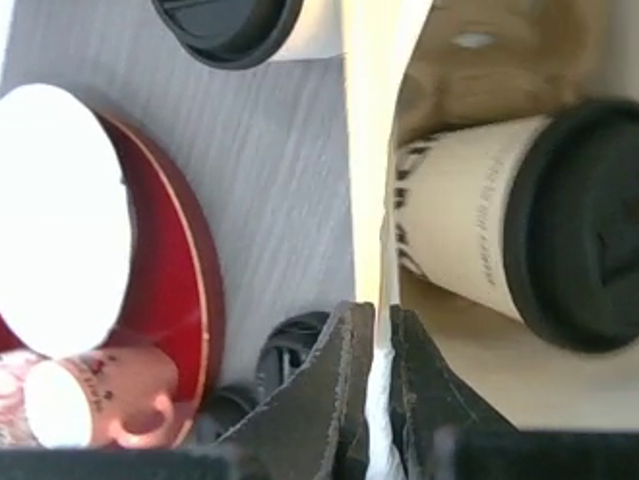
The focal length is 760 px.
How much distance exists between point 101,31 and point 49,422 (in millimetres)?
292

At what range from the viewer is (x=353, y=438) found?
8.2 cm

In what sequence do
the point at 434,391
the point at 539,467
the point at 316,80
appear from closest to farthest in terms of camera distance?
the point at 539,467, the point at 434,391, the point at 316,80

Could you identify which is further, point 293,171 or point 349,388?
point 293,171

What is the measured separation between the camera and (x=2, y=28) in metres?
0.682

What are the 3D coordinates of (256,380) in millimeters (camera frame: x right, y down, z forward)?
(-43, 98, 541)

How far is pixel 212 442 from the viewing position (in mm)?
534

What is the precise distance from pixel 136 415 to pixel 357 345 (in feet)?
1.509

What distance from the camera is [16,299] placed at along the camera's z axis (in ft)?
2.106

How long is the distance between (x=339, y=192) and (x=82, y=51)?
0.271 m

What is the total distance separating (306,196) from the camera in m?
0.492

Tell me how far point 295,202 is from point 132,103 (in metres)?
0.171

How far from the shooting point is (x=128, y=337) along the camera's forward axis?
23.83 inches

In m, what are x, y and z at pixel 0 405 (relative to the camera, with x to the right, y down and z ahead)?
(-0.231, 0.120, 0.581)

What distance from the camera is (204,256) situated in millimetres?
534

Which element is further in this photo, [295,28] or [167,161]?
[167,161]

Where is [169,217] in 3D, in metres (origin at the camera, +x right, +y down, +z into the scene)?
(-0.108, -0.017, 0.568)

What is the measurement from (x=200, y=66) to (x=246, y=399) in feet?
0.759

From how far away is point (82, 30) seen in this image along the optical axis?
612 mm

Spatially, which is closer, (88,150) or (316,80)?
(316,80)

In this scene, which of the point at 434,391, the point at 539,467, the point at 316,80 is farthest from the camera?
the point at 316,80

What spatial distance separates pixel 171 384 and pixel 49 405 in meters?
0.084

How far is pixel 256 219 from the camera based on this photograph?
523 mm
